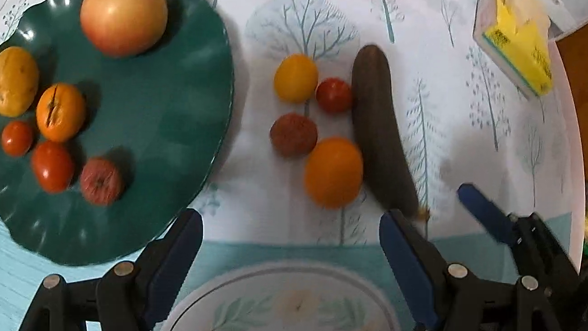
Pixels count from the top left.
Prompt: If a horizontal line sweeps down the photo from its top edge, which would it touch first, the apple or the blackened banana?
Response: The apple.

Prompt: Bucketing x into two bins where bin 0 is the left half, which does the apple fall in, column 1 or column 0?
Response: Column 0.

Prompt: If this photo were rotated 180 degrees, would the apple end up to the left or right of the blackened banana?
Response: Right.

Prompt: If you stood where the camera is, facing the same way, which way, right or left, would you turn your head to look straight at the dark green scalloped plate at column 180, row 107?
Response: Left.

